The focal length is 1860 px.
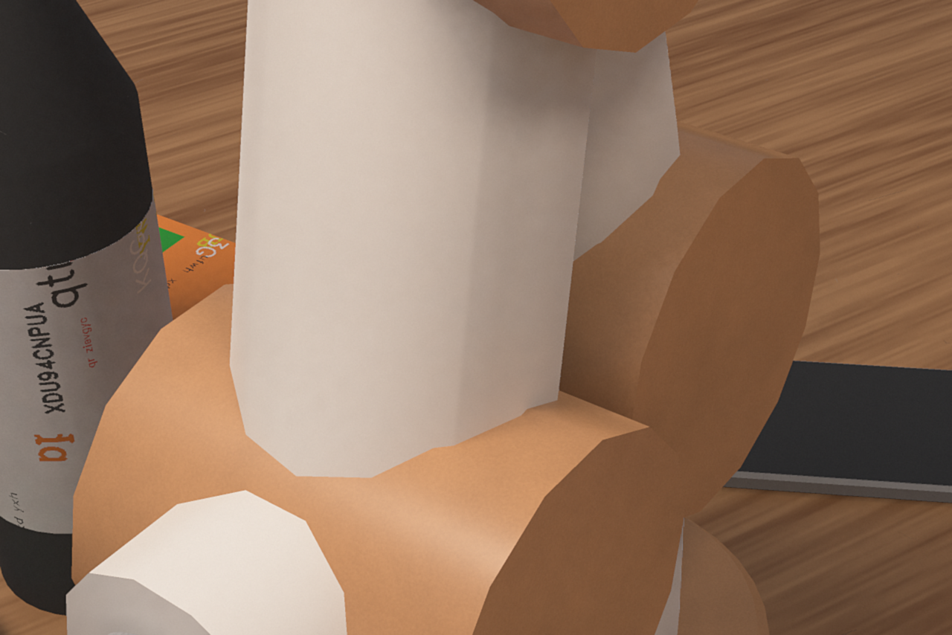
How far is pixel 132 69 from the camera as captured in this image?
100.7 centimetres

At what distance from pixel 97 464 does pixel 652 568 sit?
0.14 metres

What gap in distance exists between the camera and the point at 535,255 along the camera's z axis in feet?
1.37

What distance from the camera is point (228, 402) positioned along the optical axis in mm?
444

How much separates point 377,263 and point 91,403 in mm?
236

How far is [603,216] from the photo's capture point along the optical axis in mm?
465

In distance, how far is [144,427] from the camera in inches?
17.63

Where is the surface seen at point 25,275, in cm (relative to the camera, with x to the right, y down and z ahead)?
(-14.1, -1.3, 58.0)

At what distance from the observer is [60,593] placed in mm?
660

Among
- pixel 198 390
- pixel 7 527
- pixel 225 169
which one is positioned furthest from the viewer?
pixel 225 169

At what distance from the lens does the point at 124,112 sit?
22.80 inches

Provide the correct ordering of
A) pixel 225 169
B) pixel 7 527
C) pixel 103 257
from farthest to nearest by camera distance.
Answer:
1. pixel 225 169
2. pixel 7 527
3. pixel 103 257

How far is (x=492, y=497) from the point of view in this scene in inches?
16.15

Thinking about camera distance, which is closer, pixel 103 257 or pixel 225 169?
pixel 103 257

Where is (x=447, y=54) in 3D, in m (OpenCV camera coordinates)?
(-0.006, -0.056, 0.392)

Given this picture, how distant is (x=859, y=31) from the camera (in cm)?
101.9

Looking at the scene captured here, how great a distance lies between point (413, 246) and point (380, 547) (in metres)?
0.07

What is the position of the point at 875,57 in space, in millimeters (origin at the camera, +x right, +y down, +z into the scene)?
(214, -139, 994)

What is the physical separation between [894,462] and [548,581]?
320mm

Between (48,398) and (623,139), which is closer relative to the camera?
(623,139)

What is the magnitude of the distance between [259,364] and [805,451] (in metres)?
0.34

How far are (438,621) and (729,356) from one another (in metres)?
0.14
